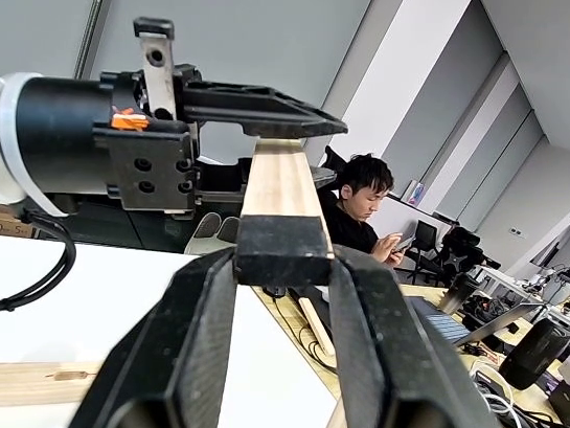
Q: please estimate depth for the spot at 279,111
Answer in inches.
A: Roughly 7in.
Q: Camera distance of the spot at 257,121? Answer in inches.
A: Roughly 6in.
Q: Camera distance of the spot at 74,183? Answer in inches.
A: Roughly 6in.
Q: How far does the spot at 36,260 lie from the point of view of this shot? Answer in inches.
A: Roughly 19in.
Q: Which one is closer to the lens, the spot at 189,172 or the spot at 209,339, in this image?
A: The spot at 209,339.
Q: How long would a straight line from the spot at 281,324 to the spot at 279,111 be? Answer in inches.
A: Roughly 21in.
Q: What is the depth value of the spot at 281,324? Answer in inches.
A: Roughly 24in.
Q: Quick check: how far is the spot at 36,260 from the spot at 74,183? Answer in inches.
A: Roughly 17in.
